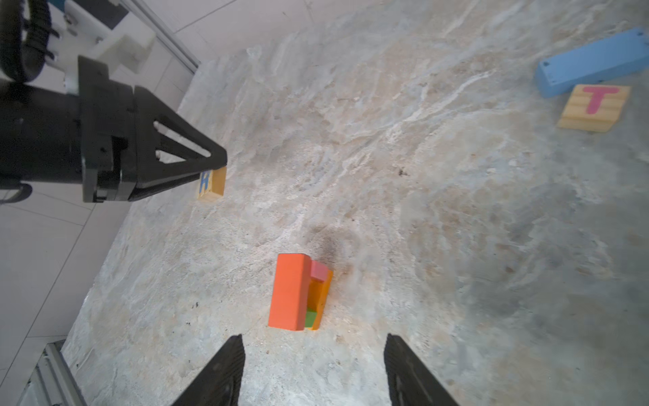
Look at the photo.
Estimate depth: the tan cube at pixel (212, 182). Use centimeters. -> The depth of the tan cube at pixel (212, 182) is 21.4 cm.
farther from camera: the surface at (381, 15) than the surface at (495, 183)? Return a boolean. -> true
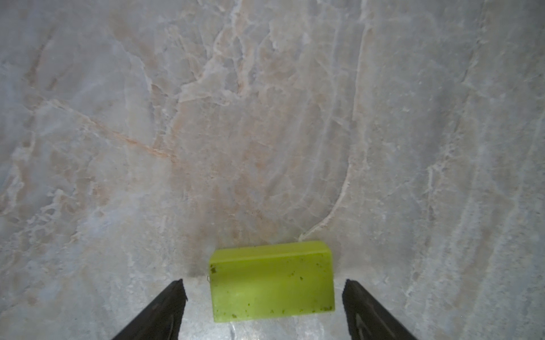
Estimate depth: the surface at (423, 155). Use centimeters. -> The depth of the surface at (423, 155) is 10.5 cm.
